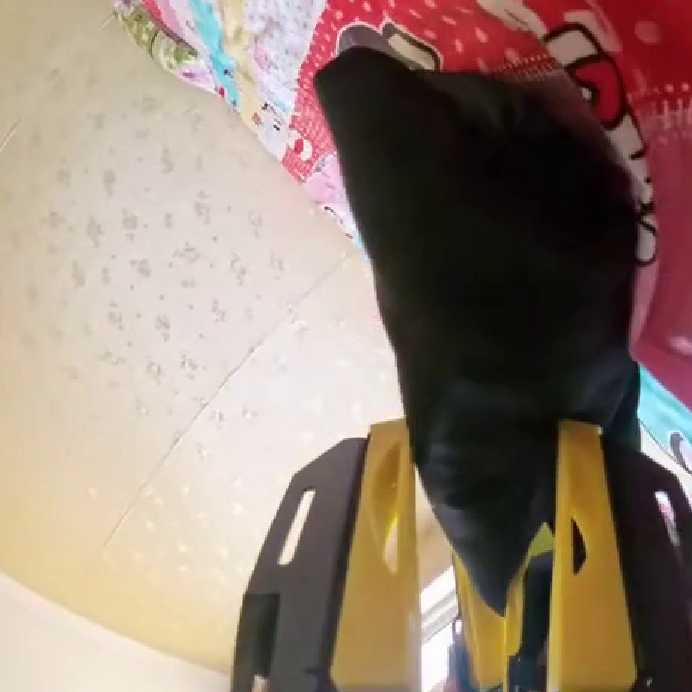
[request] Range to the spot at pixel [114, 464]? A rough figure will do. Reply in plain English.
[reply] Close to 1.5 meters.
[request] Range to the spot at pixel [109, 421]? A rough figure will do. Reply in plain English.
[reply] Close to 1.4 meters.
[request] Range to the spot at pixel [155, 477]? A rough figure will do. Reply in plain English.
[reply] Close to 1.6 meters.
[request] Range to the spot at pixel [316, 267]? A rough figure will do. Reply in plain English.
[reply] Close to 1.4 meters.
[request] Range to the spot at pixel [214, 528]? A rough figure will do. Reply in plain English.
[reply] Close to 1.7 meters.
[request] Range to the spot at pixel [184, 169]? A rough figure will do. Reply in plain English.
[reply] Close to 1.2 meters.
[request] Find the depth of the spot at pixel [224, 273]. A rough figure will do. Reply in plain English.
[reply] That's 1.3 meters.
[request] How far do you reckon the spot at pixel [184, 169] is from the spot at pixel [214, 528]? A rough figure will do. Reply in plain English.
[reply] 1.4 meters
